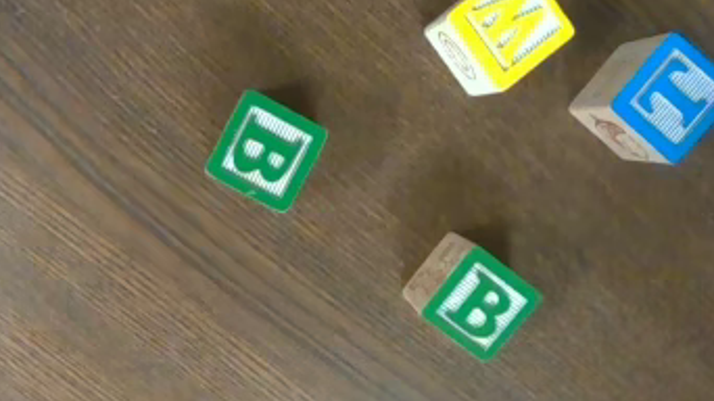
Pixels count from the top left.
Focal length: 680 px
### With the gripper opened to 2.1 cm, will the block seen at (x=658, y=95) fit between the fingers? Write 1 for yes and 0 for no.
0

